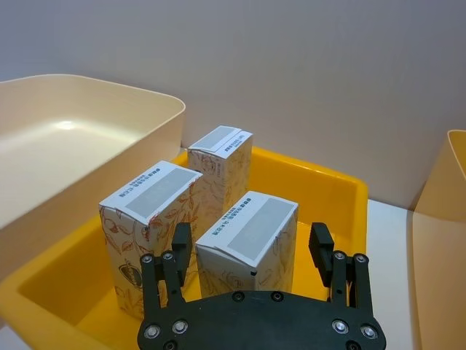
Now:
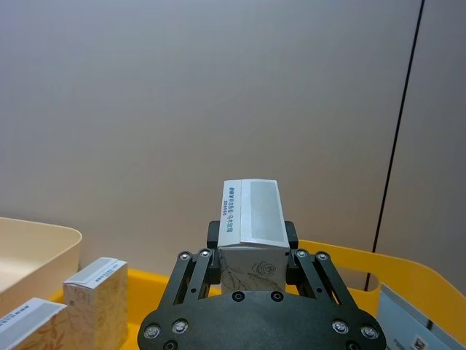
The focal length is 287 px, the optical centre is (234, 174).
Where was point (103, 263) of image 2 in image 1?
[227, 132]
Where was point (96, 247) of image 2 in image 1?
[197, 120]
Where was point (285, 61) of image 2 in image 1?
out of view
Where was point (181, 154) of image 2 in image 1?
out of view
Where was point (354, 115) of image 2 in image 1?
out of view
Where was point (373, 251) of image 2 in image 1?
out of view
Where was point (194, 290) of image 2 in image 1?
on the gripper
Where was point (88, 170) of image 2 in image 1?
[189, 23]
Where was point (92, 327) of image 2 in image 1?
[220, 202]
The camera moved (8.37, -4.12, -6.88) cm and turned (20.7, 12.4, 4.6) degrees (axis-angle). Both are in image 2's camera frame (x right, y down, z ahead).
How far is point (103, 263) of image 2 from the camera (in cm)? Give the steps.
Same point in image 1: (227, 132)
Lens distortion: small
Without the rotation = (227, 132) rotated by (-20.7, -12.4, -4.6) degrees = (163, 241)
Shift in x = 163 - 103 = 60 px
Pixels from centre = 163 - 234 = -71 px
Depth = (focal length * move right - pixels from centre * move ahead) / shift = (287 * 8.37 - (-71) * (-6.88)) / 60 = (2402.19 - 488.48) / 60 = 1913.71 / 60 = 31.9 cm
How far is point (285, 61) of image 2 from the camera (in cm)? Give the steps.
Same point in image 1: out of view, so can't triangulate
Depth ~ 40.1 cm
